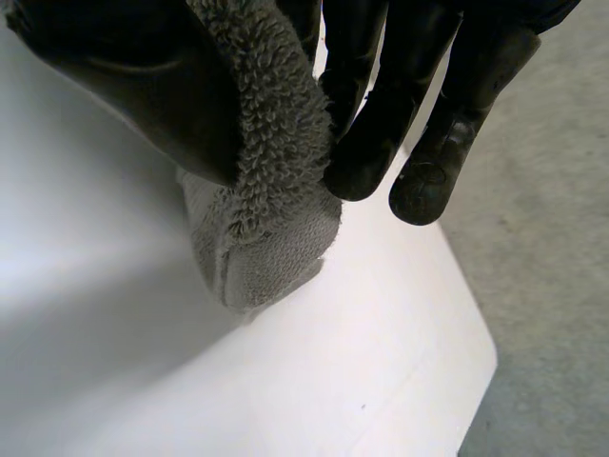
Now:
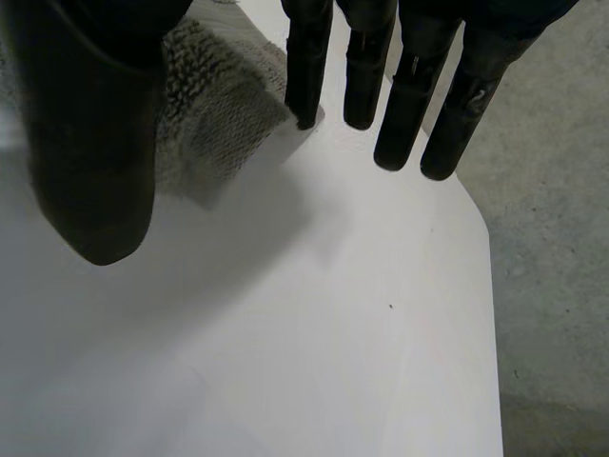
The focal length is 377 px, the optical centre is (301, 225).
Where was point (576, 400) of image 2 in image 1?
out of view
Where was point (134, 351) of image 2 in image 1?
[236, 396]
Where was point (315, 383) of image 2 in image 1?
[302, 433]
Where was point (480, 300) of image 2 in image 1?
[453, 421]
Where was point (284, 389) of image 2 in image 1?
[287, 431]
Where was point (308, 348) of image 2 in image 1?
[304, 416]
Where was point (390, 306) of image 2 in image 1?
[363, 406]
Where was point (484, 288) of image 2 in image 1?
[464, 413]
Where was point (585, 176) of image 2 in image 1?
[589, 346]
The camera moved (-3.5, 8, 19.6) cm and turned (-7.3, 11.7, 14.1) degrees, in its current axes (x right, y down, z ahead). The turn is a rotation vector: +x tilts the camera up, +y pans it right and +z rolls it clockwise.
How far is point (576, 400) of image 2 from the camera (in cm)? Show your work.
In image 1: out of view, so can't triangulate
Depth by eye ≈ 68.9 cm
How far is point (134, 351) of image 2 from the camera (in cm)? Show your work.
In image 1: (236, 396)
Lens distortion: small
With the camera's turn undone = (236, 396) rotated by (7.3, -11.7, -14.1) degrees = (198, 367)
Parallax in x = 198 - 134 = 64 px
Pixels from centre = 198 - 301 = -103 px
Depth = (focal length · move right - pixels from centre · move ahead) / parallax = (377 · (-3.5) - (-103) · 19.6) / 64 = (-1319.5 - (-2018.8)) / 64 = 699.3 / 64 = 10.9 cm
